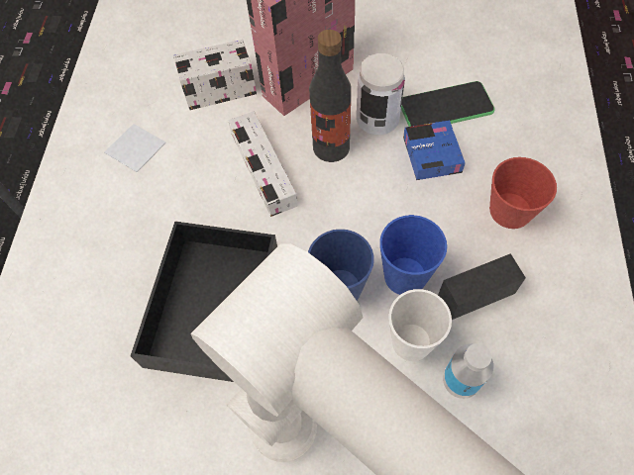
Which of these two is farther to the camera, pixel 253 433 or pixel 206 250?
pixel 206 250

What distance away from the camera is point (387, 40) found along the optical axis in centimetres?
106.5

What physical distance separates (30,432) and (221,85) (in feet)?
1.897

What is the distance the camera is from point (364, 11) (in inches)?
43.36

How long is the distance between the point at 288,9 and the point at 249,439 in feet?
1.899

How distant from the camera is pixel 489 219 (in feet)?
2.893

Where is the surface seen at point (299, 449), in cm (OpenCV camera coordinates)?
(-2.1, 25.4, 70.3)

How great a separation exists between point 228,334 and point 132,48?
0.919m

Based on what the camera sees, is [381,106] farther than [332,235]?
Yes

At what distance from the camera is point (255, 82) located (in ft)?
3.362

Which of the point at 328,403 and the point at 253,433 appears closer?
the point at 328,403

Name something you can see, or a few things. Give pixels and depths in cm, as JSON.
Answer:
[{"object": "cup", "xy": [411, 252], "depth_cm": 83.8}, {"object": "bin", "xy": [194, 294], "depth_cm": 83.7}, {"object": "bottle", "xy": [330, 101], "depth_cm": 81.6}]

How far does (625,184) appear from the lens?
1.845 m

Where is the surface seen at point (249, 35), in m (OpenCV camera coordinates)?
(-0.124, -0.371, 1.080)

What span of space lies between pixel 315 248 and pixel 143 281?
0.264 metres

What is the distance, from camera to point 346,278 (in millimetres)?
839

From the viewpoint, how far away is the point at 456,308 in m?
0.768

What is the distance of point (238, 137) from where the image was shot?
0.924 metres
